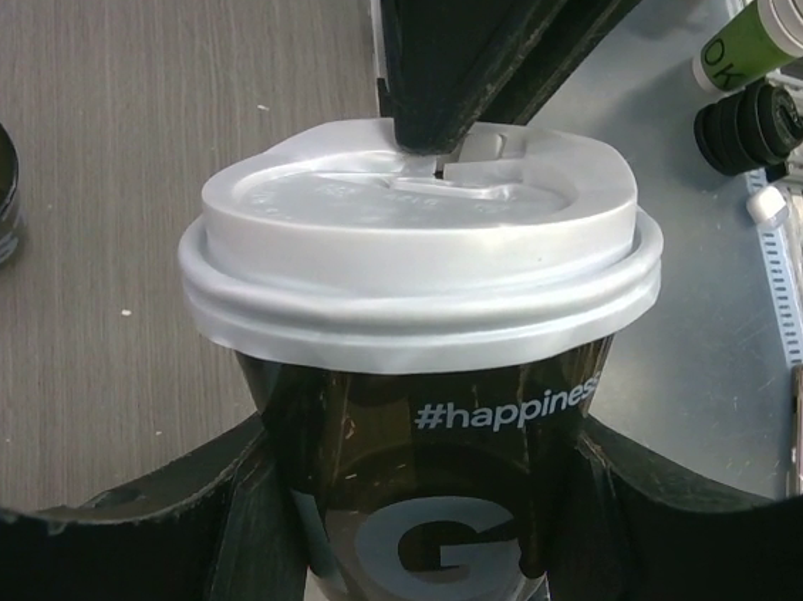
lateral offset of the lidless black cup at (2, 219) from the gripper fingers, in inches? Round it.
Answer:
Measured left/right from the fingertips, the lidless black cup at (2, 219) sits 8 in left.
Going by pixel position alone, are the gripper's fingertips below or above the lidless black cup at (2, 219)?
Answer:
In the 2D image, the gripper's fingertips are below the lidless black cup at (2, 219).
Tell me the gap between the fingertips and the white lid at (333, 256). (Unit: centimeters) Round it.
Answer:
The distance separating the white lid at (333, 256) from the fingertips is 8 cm.
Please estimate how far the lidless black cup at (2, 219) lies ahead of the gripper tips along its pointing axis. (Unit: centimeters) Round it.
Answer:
Along where the gripper points, the separation between its tips and the lidless black cup at (2, 219) is 13 cm.
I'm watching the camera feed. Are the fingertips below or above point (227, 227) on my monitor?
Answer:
The fingertips appear below point (227, 227) in the picture.
